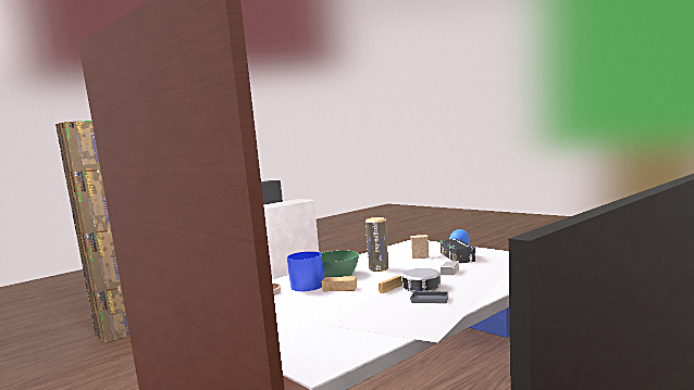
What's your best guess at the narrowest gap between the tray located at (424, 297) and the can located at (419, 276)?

1.9 centimeters

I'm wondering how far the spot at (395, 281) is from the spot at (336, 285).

13.5 centimeters

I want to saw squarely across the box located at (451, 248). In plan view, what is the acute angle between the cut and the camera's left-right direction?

8°

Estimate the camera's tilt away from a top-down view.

83°

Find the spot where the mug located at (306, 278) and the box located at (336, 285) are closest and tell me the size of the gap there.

0.8 centimeters

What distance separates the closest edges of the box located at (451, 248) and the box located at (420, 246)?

4.0 centimeters

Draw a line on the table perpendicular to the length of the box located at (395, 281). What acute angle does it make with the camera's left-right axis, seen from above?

45°

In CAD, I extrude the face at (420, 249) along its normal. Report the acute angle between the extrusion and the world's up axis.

90°

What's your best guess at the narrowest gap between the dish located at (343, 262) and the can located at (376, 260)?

2.5 centimeters

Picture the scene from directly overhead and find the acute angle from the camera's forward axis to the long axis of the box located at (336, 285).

78°

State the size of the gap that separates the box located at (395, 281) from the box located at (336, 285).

6.2 centimeters

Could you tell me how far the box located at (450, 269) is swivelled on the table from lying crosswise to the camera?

65°

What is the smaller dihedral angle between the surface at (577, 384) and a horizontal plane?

90°

